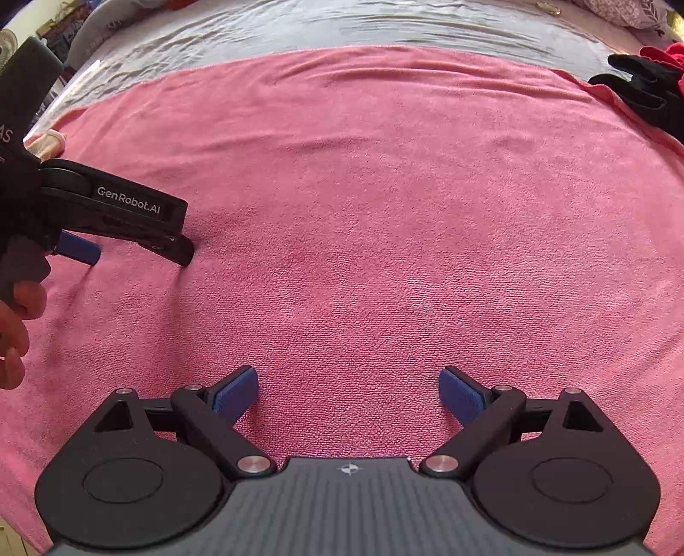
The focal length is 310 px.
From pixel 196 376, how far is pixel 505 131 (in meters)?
0.30

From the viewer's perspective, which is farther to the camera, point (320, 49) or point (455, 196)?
point (320, 49)

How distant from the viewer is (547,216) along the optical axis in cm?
19.2

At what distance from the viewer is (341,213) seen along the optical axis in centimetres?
19.8

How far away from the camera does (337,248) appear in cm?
18.8

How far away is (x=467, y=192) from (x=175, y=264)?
20.3cm

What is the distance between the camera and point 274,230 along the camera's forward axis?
7.64 inches

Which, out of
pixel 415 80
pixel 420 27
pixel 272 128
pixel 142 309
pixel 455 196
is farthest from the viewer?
pixel 420 27

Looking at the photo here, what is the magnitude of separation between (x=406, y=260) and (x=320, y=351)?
0.07 m

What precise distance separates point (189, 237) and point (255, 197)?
0.175 feet

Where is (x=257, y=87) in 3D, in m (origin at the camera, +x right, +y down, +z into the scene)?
(-0.093, -0.212, 0.267)

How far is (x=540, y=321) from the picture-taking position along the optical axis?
0.532 ft

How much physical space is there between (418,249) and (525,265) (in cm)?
7.0

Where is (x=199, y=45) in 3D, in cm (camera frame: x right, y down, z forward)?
(-23.6, -39.1, 34.6)

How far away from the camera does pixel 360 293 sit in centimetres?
17.6

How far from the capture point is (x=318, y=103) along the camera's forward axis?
249 millimetres

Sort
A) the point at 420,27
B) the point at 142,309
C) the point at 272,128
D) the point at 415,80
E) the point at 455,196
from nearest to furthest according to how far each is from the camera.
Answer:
the point at 142,309 < the point at 455,196 < the point at 272,128 < the point at 415,80 < the point at 420,27

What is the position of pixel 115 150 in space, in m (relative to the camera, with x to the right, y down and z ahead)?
(-0.253, -0.157, 0.252)

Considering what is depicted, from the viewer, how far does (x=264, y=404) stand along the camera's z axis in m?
0.15

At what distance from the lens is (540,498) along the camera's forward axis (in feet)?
0.14

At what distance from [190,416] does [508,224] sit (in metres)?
0.20

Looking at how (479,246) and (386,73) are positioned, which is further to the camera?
(386,73)
